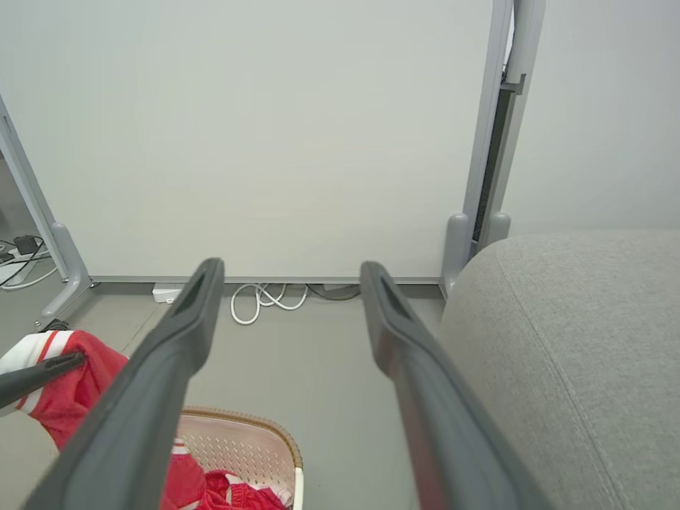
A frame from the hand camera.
Which lies at the greater depth: the point at (51, 30) or the point at (591, 307)?
point at (51, 30)
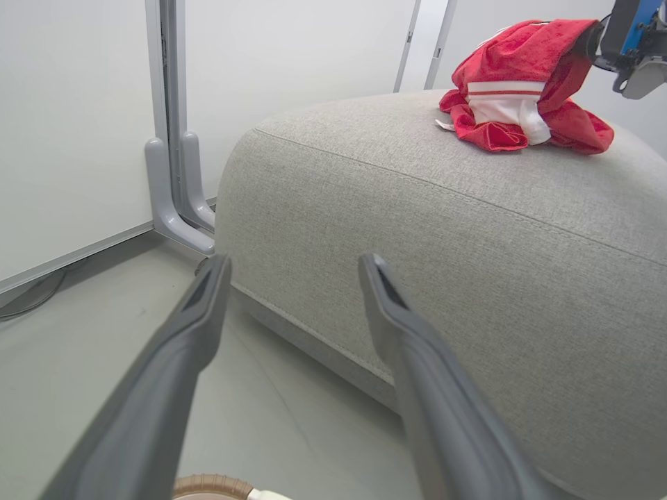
Which lies at the greater depth: the point at (615, 447) or the point at (288, 446)?
point at (288, 446)
